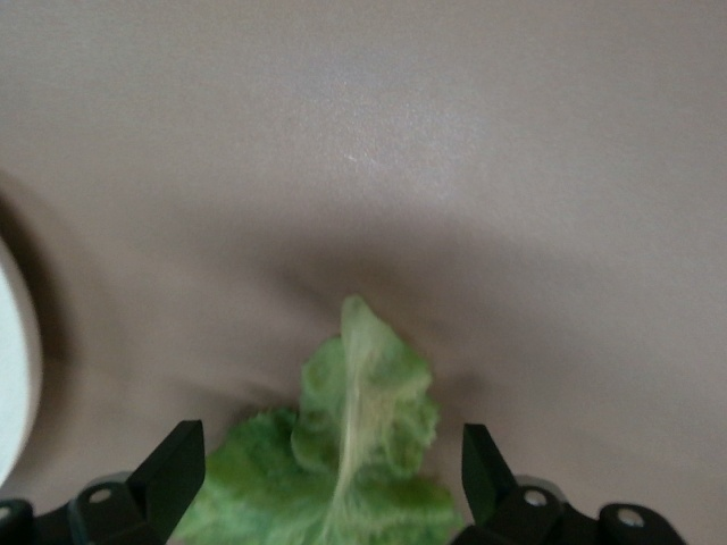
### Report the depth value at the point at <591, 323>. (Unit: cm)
The distance between the lens and the point at <591, 323> is 18.2 centimetres.

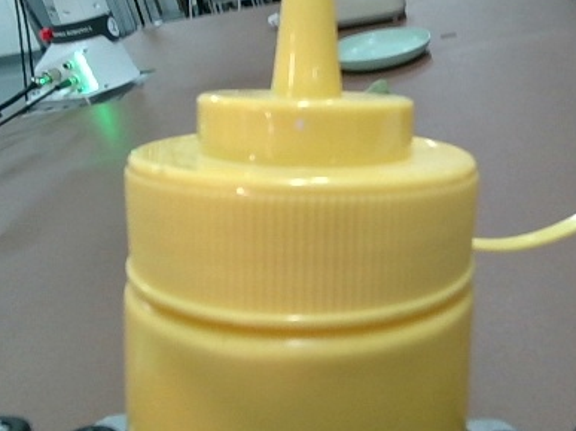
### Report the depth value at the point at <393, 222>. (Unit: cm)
The distance between the lens and the point at <393, 222> is 7.5 centimetres.

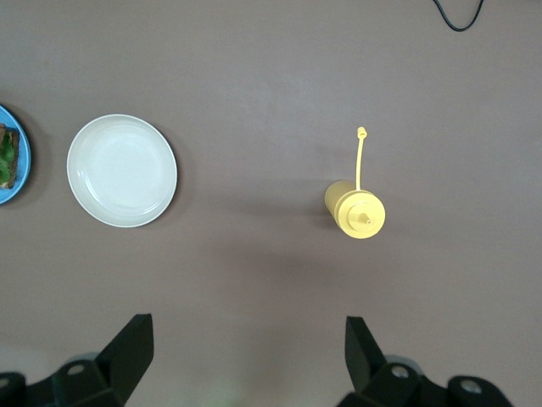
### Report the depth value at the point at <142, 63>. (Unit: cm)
The distance between the lens and the point at <142, 63> is 56.7 centimetres.

